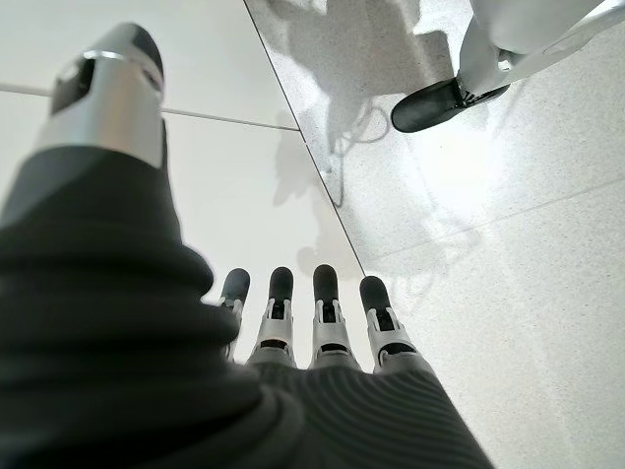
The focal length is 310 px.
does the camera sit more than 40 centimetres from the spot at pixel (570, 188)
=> yes
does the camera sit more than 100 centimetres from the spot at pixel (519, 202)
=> no
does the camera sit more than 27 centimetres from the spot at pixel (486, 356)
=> yes
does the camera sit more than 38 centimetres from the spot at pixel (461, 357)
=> yes
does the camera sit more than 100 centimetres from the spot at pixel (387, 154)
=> no
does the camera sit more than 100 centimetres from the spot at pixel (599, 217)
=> no
